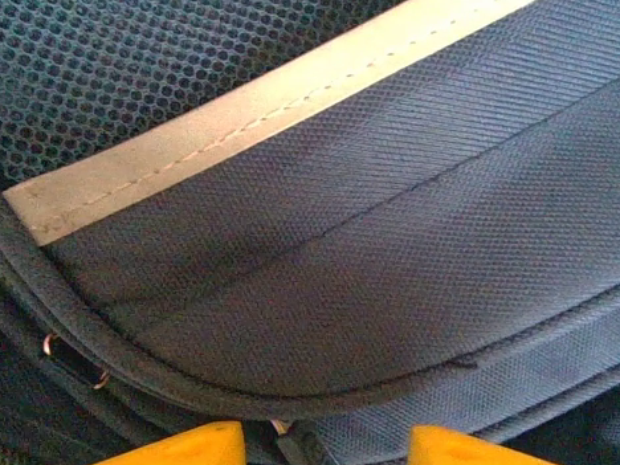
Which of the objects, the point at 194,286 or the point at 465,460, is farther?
the point at 194,286

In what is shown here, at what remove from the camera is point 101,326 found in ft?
0.31

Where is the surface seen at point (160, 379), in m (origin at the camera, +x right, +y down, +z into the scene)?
(-0.027, 0.027, 0.095)

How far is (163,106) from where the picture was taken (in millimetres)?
89

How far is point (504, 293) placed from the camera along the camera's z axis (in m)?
0.10

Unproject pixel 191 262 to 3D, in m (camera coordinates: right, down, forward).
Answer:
(-0.021, 0.005, 0.093)

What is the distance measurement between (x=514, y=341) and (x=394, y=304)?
0.084 feet

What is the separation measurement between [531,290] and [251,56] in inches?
2.68

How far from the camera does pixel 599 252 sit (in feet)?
0.34

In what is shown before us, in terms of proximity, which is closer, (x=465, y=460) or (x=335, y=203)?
(x=465, y=460)

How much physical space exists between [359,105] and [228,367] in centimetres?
5.3

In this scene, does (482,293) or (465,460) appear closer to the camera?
(465,460)

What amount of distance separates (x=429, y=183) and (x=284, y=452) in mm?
59

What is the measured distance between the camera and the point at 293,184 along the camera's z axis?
92 mm

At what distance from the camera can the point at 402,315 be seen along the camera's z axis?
0.326 feet

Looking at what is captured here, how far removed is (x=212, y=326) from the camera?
9.7 centimetres

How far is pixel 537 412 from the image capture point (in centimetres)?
11.3

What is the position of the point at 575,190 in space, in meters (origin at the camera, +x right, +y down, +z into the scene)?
(0.052, -0.008, 0.102)

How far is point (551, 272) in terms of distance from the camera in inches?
3.98

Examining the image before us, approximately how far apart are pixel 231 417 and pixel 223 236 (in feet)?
0.12

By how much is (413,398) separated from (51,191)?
0.252 ft
